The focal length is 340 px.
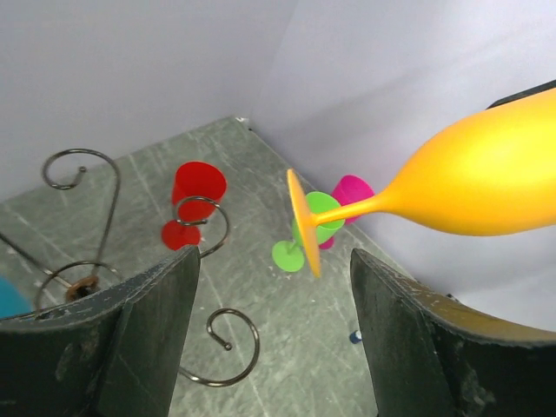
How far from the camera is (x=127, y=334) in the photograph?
82 mm

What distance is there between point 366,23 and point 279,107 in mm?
301

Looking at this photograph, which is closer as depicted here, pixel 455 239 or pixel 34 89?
pixel 34 89

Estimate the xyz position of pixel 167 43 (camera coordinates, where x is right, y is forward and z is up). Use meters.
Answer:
(-0.189, 0.581, 0.289)

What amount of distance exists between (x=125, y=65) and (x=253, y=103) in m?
0.441

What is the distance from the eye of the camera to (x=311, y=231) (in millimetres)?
212

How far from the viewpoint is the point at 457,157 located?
186 mm

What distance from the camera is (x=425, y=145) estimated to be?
0.210m

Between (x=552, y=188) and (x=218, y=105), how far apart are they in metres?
0.773

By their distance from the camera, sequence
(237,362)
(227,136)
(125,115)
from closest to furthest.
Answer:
(237,362), (125,115), (227,136)

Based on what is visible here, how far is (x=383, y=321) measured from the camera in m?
0.105

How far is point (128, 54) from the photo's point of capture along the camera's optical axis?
0.541 metres

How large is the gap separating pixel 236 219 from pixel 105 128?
307 millimetres

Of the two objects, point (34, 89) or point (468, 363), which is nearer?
point (468, 363)

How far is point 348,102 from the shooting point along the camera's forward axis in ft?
2.530

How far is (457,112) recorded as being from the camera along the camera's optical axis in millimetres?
643

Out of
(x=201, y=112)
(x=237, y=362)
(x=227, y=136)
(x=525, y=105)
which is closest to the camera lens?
(x=525, y=105)

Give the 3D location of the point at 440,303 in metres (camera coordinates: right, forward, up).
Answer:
(0.043, 0.088, -0.024)

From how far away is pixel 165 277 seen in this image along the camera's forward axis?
111mm

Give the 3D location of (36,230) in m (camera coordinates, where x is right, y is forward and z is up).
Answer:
(-0.401, 0.559, -0.033)

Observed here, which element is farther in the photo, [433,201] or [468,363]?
[433,201]

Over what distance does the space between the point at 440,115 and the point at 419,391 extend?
0.689m

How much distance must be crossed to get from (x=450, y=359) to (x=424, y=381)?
0.016 m
